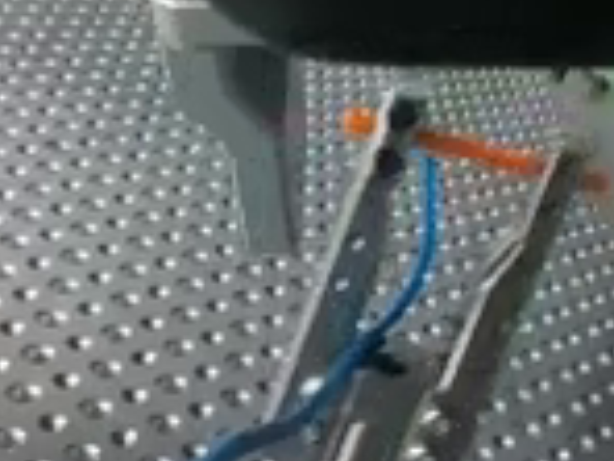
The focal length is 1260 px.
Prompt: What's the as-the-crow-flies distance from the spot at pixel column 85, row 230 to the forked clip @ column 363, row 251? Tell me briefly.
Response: ~11.4 in

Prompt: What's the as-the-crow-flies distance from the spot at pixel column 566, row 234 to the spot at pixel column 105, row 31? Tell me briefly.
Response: ~9.7 in

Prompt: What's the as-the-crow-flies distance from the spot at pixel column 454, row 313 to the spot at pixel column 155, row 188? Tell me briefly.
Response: ~5.0 in

